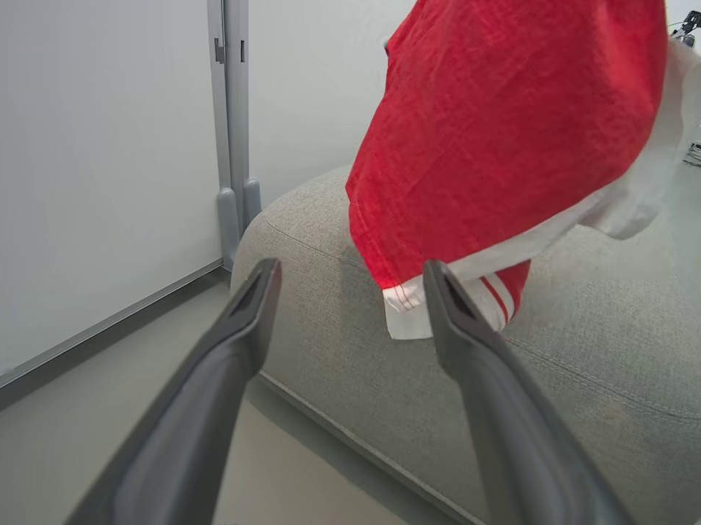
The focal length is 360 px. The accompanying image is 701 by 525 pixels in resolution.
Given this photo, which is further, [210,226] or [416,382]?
[210,226]

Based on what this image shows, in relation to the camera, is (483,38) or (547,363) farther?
(547,363)

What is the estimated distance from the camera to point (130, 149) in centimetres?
50.8

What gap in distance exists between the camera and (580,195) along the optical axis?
20.1 centimetres

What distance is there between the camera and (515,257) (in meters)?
0.23

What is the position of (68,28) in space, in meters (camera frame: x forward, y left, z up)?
(0.383, 0.333, 0.276)

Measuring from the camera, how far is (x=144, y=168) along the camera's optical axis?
541 millimetres

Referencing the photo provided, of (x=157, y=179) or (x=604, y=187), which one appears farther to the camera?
(x=157, y=179)

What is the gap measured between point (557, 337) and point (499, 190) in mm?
171

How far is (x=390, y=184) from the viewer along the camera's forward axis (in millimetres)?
269

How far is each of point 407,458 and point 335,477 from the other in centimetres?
16.7

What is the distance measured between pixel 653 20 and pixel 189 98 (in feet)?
1.93

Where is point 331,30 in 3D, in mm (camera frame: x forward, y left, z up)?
(776, 40, 528)

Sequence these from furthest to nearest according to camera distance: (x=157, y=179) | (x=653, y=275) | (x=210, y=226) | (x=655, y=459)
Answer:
(x=210, y=226), (x=157, y=179), (x=653, y=275), (x=655, y=459)

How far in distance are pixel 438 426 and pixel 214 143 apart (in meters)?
0.58

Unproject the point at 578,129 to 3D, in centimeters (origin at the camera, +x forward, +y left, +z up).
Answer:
(18.4, -12.1, 7.0)

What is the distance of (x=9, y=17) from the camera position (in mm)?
334

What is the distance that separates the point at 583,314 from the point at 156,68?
619mm

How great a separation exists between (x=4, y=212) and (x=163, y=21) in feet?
1.09

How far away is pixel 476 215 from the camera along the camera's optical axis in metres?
0.23

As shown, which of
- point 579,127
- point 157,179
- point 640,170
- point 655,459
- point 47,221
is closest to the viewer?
point 579,127

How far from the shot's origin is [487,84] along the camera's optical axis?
199 mm

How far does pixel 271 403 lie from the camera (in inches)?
23.19
